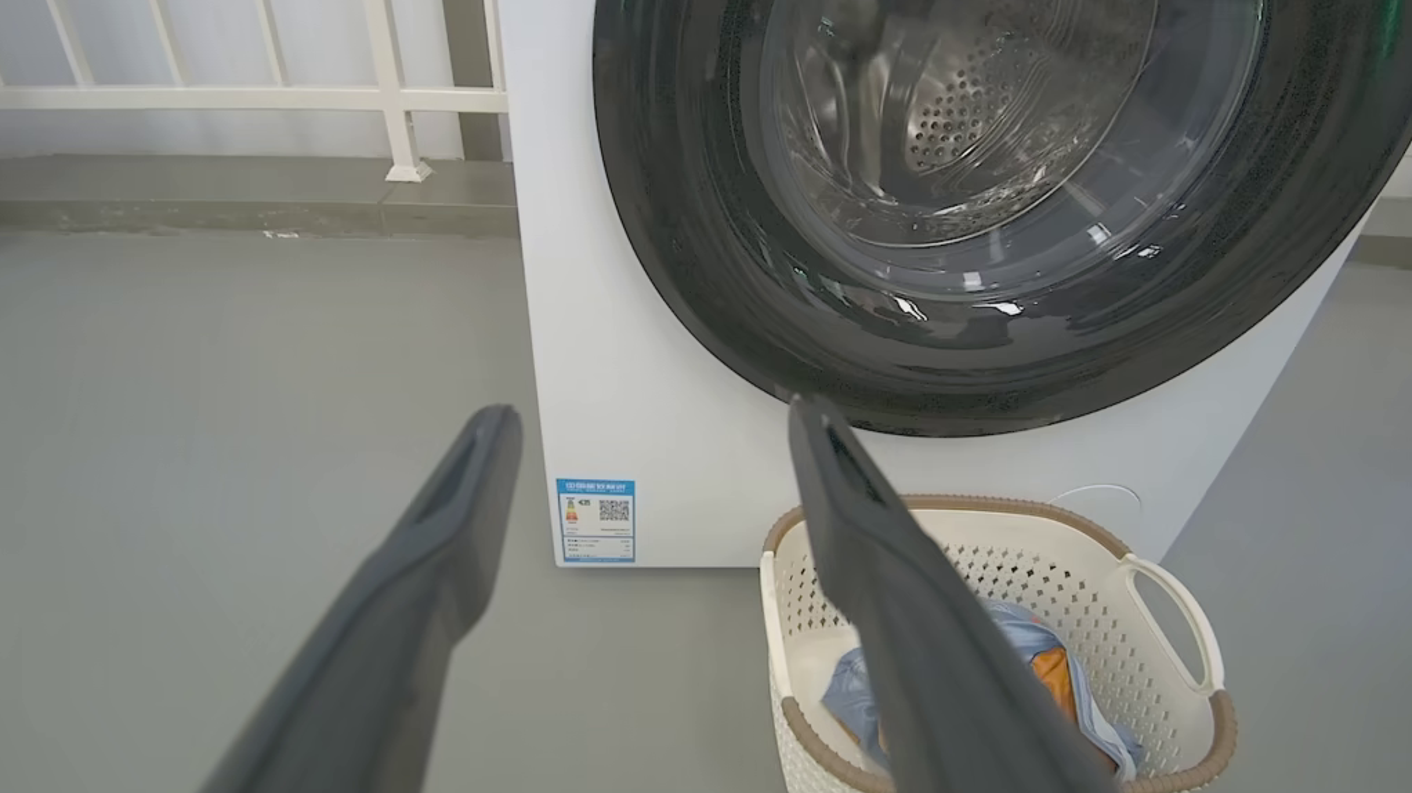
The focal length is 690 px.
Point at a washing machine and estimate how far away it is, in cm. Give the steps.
Position in the image: (973, 76)
Endpoints: (518, 191), (1378, 191)
Size in the image = 1378 − 518 = 860 px
Actual size ≈ 51.1 cm
Depth = focal length × actual size / size in the image = 690 × 51.1 / 860 = 41.0 cm
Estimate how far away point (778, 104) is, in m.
0.419
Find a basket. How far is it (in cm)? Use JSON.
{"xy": [1035, 557], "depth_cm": 54.5}
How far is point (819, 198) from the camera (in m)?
0.454
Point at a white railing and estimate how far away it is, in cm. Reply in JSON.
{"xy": [390, 97], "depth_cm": 114.8}
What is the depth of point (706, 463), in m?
0.536
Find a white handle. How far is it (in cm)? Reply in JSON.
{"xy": [1139, 567], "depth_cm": 48.6}
